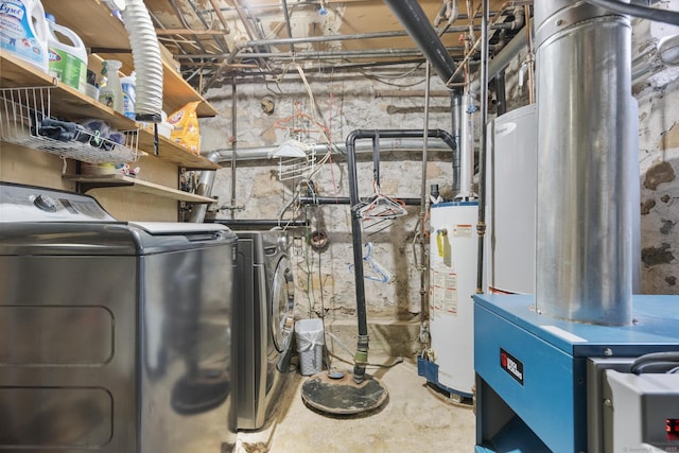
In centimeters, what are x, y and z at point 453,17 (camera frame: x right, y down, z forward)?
(60, -109, 161)

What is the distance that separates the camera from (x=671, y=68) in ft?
4.29

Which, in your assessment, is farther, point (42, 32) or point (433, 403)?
point (433, 403)

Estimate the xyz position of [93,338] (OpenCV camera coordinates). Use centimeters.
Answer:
(-64, 29, 80)

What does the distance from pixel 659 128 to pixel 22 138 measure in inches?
99.6

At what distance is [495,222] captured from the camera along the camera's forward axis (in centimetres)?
141

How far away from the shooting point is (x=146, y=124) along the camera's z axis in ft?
5.17

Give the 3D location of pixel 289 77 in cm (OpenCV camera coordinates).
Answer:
(-46, -137, 284)

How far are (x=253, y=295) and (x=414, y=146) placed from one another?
1.76 meters

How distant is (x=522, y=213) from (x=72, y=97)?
5.90 ft

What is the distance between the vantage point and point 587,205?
68cm

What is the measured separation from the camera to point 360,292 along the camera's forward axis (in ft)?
7.74

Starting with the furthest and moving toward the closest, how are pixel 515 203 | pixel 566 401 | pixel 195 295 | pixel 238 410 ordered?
pixel 238 410
pixel 515 203
pixel 195 295
pixel 566 401

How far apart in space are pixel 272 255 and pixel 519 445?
4.88 feet

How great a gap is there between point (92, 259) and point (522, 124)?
1.58 metres

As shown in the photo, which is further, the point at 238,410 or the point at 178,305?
the point at 238,410

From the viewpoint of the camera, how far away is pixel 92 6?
1291mm

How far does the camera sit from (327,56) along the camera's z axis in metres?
2.67

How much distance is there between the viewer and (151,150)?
6.24 ft

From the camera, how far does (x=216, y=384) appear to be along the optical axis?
1.25 m

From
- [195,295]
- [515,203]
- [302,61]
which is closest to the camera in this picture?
[195,295]

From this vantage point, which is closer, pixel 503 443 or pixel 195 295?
pixel 503 443

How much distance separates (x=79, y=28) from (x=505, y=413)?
7.66 ft
